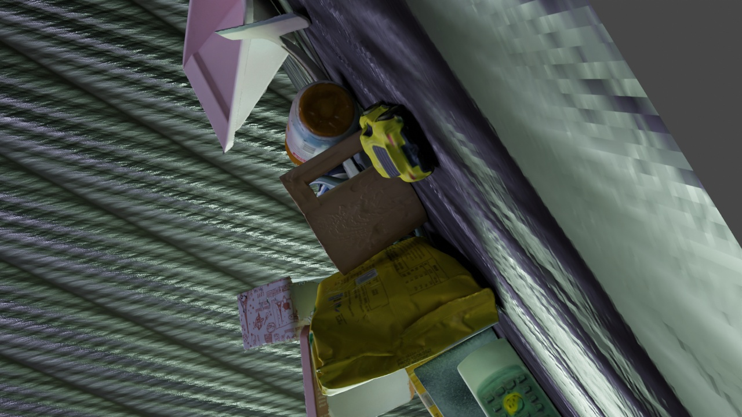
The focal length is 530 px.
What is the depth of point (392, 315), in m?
0.484
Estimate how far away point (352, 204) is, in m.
0.491
